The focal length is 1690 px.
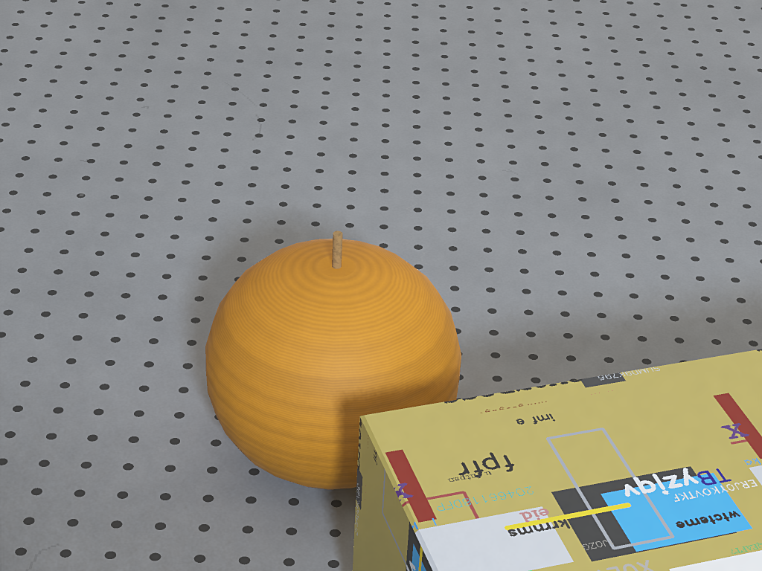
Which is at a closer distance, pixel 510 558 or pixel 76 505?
pixel 510 558

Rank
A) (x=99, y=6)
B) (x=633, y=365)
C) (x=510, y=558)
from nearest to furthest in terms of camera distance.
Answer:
(x=510, y=558), (x=633, y=365), (x=99, y=6)

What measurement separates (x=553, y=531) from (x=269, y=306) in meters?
0.109

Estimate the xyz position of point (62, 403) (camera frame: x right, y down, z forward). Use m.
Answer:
(-0.092, 0.034, 0.489)

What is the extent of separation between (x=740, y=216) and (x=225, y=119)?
192 millimetres

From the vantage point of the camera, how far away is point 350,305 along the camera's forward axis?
429 mm

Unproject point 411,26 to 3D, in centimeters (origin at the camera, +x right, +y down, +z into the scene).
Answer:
(1.3, -10.7, 70.0)

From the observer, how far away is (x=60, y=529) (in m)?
0.446

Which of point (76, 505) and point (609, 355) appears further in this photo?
point (609, 355)

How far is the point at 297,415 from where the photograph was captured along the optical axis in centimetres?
42.7

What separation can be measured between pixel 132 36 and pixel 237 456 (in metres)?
0.263

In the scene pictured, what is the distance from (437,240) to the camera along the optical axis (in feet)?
1.864

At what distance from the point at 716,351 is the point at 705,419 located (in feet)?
0.442

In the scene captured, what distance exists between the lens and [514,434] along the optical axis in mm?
385

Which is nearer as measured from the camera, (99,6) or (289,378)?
(289,378)

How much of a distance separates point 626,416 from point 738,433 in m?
0.026

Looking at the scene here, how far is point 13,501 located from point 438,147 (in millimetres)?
231

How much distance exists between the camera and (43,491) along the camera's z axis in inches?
18.04

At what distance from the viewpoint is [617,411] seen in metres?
0.394

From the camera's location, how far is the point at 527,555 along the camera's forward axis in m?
0.353

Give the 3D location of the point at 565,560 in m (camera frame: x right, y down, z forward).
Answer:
(0.038, 0.057, 0.353)

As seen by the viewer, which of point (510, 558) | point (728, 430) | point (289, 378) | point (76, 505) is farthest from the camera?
point (76, 505)

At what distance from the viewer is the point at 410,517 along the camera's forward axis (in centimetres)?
36.2
